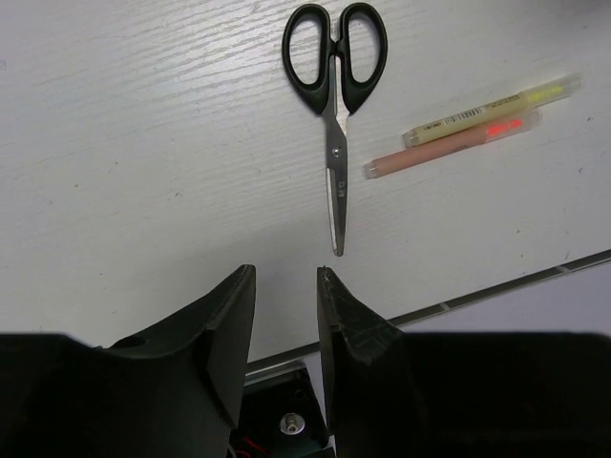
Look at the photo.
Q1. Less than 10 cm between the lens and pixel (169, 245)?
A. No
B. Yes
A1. A

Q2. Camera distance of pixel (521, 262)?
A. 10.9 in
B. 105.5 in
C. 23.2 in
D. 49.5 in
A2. A

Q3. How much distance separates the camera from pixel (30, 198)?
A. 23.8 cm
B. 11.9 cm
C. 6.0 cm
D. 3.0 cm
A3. A

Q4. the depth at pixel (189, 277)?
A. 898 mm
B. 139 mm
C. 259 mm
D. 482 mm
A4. C

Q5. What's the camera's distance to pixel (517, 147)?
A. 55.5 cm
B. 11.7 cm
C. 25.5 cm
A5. C

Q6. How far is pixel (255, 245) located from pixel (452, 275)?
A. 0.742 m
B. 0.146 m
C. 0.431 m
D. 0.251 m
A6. B

